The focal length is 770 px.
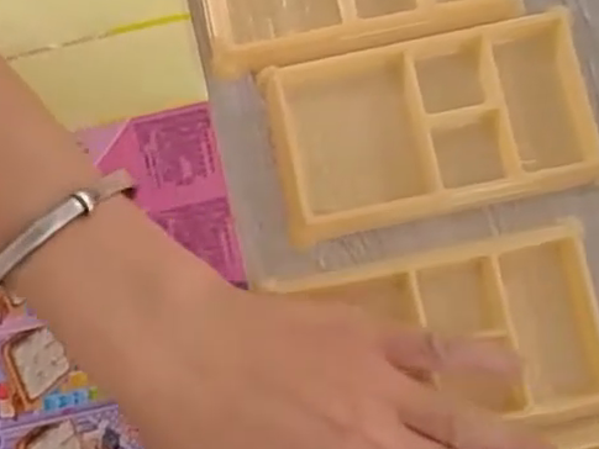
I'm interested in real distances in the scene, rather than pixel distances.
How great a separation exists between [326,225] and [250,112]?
0.203ft

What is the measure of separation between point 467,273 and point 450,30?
0.107 metres

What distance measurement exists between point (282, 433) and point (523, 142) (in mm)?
179

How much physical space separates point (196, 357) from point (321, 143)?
0.401ft

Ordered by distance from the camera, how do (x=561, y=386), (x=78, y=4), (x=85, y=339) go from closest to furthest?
(x=85, y=339), (x=561, y=386), (x=78, y=4)

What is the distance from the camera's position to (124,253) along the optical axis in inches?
9.97

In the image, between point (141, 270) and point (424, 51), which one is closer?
point (141, 270)

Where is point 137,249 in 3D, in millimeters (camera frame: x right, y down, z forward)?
(-54, 8, 256)

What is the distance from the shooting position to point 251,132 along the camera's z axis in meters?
0.337

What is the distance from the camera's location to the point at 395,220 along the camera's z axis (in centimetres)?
32.7

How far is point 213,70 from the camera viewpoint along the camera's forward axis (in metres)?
0.341

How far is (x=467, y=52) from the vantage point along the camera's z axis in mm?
341

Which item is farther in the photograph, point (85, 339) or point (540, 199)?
point (540, 199)

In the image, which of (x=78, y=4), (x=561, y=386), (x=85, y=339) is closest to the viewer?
(x=85, y=339)

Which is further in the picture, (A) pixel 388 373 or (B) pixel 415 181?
(B) pixel 415 181

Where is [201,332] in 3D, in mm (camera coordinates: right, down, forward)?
(-32, 35, 250)

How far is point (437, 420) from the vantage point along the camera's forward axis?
0.274 meters

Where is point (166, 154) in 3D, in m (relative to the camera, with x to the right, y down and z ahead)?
(-0.058, -0.030, 0.333)

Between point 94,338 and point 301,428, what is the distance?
0.073 meters

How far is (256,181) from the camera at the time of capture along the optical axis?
1.095ft

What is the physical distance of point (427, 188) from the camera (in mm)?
322

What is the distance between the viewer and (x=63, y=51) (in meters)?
0.345

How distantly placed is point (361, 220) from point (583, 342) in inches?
4.05
